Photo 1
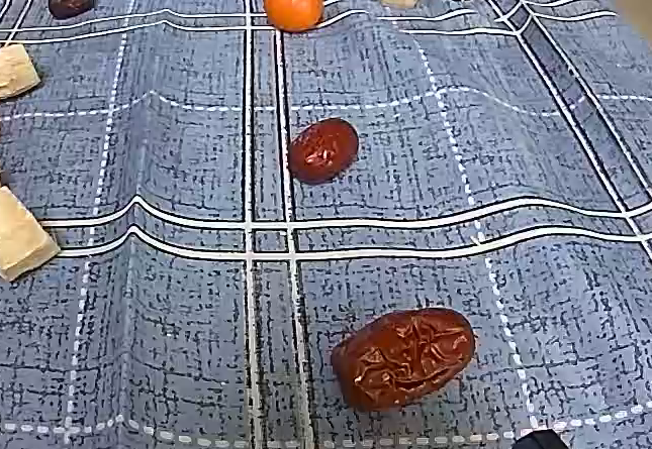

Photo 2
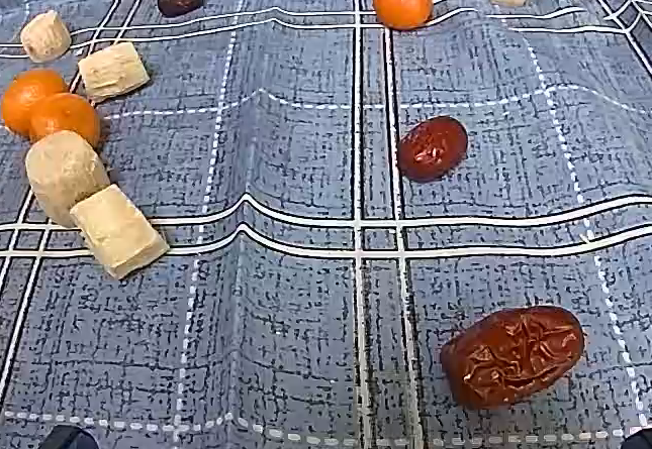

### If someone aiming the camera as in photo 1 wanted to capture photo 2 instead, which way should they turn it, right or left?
left

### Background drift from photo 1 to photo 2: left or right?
right

